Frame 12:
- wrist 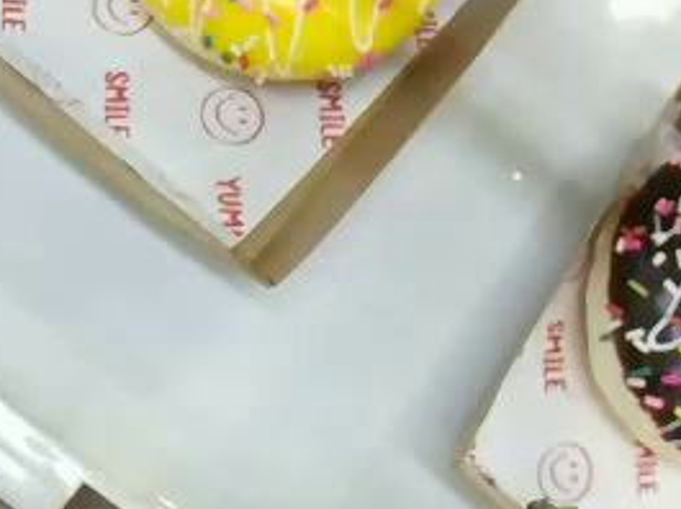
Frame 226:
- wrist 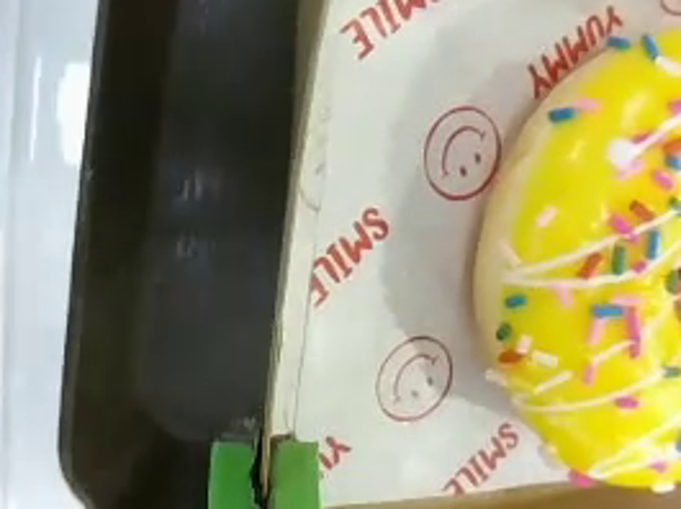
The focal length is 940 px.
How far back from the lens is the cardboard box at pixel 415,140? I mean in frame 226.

Depth: 0.165 m.

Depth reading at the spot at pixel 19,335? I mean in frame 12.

It's roughly 0.213 m from the lens.

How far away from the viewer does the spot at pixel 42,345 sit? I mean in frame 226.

0.453 m, roughly.

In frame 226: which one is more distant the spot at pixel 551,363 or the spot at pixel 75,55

The more distant is the spot at pixel 75,55.

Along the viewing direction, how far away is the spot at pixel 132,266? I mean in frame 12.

About 0.222 m.

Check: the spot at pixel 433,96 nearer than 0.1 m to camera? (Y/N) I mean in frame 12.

N

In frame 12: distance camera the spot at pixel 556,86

The depth is 0.253 m.

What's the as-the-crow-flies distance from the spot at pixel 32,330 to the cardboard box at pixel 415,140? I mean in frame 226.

It's about 0.335 m.

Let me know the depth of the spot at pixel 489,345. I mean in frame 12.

0.236 m or so.

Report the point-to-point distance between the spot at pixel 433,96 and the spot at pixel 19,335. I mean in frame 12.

I get 0.122 m.

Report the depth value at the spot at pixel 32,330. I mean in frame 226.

That's 0.449 m.

